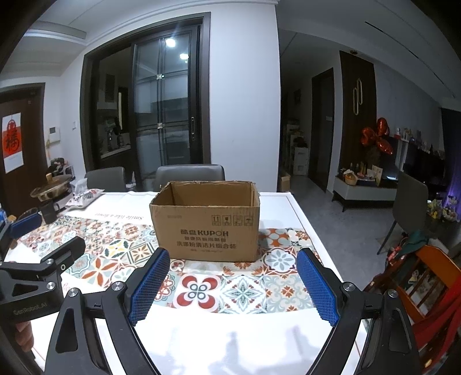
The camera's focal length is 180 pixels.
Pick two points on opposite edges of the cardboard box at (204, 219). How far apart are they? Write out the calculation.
Actual size ≈ 20.5 cm
Edge pixels: (204, 181), (204, 260)
Size in the image = 260 − 181 = 79 px
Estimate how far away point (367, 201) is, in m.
2.15
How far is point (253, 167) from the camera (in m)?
1.54
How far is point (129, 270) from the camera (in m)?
0.36
